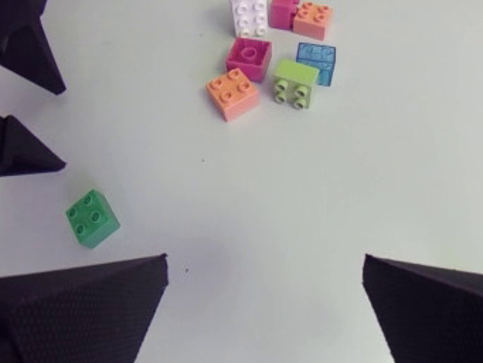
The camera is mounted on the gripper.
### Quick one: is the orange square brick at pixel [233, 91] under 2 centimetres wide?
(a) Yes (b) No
b

